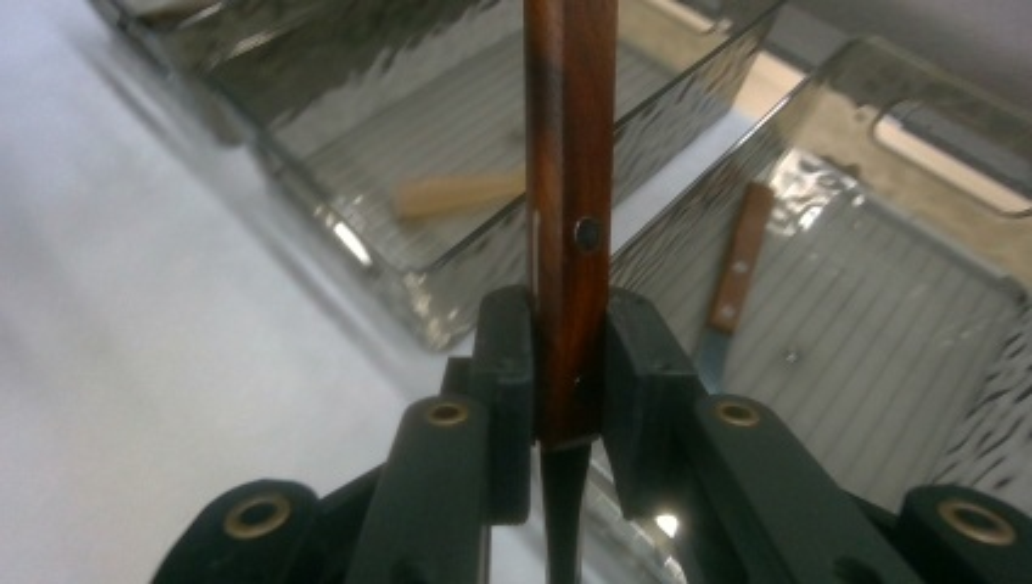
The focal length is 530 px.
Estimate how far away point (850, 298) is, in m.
0.28
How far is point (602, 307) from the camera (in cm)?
8.9
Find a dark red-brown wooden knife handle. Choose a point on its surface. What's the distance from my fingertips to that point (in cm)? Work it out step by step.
Where the fingertips would meet: pixel (557, 323), depth ≈ 11.2 cm
Dark red-brown wooden knife handle: pixel (570, 25), depth ≈ 7.5 cm
Forward = object depth − fingertip depth = 7.5 − 11.2 = -3.7 cm
Right of the fingertips ≈ -0.1 cm
Down from the fingertips ≈ -4.5 cm
Straight-line distance = √(forward² + right² + down²) = √((-3.7)² + (-0.1)² + (-4.5)²) = 5.8 cm
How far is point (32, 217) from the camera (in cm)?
27.9
